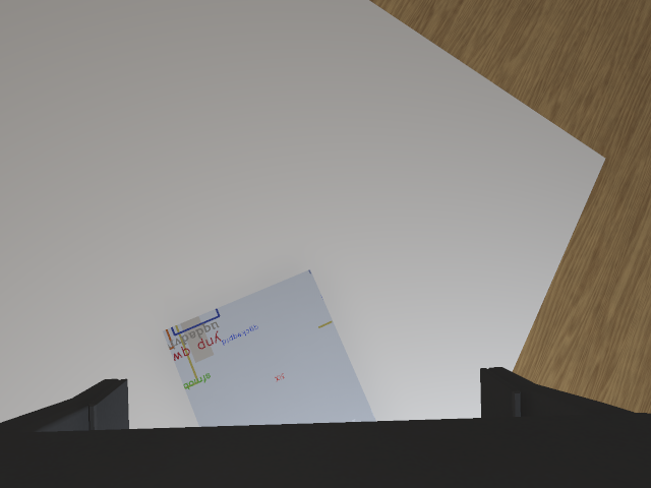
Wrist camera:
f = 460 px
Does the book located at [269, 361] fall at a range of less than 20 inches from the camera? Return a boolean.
true
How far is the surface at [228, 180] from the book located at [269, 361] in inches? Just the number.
7
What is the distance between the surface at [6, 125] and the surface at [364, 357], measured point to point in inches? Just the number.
16
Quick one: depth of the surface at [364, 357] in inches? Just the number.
18
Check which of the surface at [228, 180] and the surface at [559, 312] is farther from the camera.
surface at [559, 312]
